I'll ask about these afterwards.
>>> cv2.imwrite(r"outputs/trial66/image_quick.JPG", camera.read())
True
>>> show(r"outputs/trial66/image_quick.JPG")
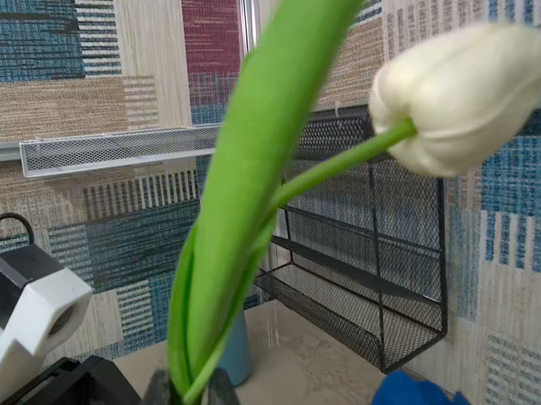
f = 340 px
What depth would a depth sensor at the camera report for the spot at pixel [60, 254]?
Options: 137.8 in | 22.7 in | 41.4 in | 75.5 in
22.7 in
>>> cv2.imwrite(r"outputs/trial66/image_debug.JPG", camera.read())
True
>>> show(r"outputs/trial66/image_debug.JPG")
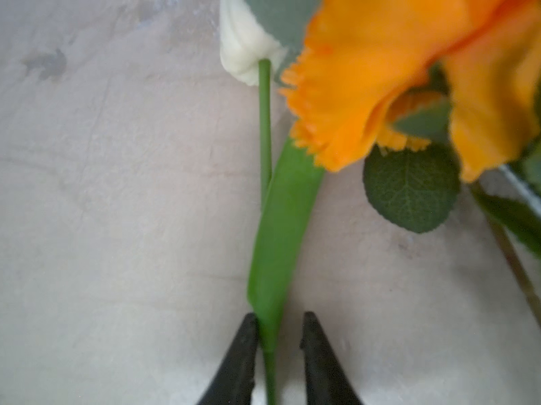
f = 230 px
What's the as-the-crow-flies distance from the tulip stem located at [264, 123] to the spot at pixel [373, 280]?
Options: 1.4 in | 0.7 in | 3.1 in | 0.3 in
3.1 in
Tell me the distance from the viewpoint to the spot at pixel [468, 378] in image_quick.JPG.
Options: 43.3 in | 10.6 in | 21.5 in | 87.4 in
21.5 in
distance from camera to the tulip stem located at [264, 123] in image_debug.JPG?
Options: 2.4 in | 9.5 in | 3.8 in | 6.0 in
3.8 in
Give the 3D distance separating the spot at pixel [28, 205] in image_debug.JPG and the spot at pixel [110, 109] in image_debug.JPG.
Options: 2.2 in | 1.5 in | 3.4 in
2.2 in
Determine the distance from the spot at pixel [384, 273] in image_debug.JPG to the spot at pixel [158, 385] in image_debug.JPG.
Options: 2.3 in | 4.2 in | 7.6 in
4.2 in
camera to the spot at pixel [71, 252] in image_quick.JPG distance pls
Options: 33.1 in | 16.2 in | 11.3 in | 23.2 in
23.2 in
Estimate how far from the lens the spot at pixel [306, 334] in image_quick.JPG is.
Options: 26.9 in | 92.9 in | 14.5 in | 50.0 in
26.9 in
